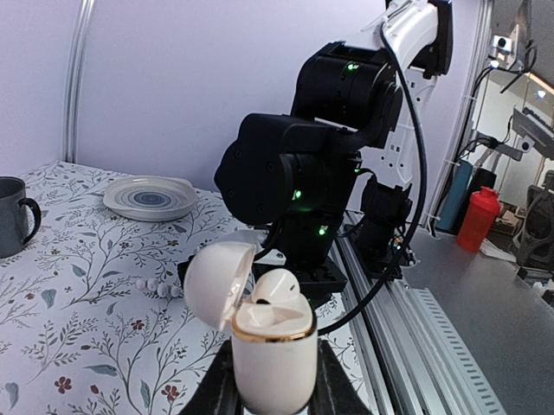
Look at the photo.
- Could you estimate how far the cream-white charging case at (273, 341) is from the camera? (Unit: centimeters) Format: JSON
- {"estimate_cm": 6.1}
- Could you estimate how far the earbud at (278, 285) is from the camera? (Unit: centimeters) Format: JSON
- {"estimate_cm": 8.6}
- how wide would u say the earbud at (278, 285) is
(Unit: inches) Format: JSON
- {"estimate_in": 0.5}
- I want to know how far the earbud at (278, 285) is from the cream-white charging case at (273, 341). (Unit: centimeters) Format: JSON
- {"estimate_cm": 2.6}
